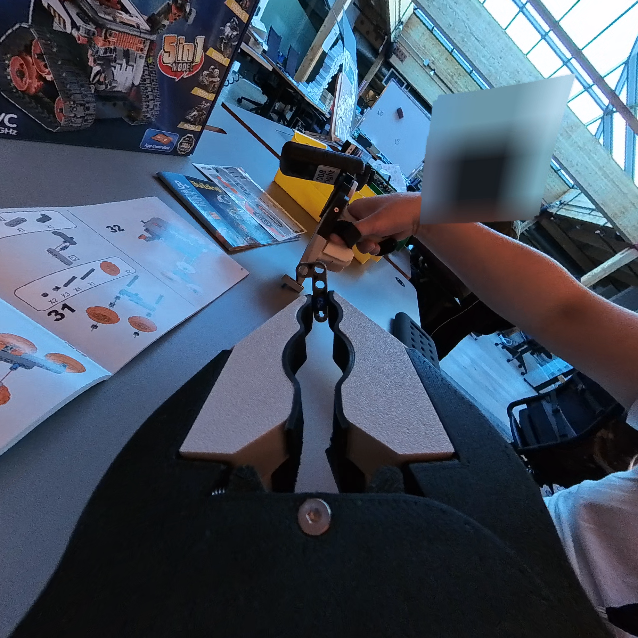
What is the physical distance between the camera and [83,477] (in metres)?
0.131

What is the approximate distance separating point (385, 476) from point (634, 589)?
374 mm

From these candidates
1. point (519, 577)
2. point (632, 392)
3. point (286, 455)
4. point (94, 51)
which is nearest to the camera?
point (519, 577)

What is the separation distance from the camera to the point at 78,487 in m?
0.127

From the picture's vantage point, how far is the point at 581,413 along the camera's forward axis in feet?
4.494

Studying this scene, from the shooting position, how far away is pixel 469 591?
4.1 centimetres

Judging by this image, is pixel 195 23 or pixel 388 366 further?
pixel 195 23

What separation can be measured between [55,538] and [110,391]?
0.067m

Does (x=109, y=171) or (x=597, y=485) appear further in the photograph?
(x=597, y=485)

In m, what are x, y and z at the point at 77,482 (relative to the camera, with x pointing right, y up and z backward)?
(-0.110, -0.074, -0.129)

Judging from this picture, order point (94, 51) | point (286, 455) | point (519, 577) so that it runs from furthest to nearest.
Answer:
point (94, 51) > point (286, 455) > point (519, 577)

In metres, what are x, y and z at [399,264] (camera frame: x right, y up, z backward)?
(0.254, 0.169, -0.876)

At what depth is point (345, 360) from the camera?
0.099 meters

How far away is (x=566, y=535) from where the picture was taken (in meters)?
0.304

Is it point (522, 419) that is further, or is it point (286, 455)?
point (522, 419)

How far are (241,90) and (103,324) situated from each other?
511.9 cm

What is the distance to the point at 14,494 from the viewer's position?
0.115 m

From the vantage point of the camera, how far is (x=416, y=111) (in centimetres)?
326.7

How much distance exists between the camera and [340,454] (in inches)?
8.98

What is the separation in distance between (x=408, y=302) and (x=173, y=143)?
534 millimetres

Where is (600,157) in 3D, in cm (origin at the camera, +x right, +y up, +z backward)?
(478.3, 272.3, -469.1)

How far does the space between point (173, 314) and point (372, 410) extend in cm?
19.0

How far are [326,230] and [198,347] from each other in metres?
0.210
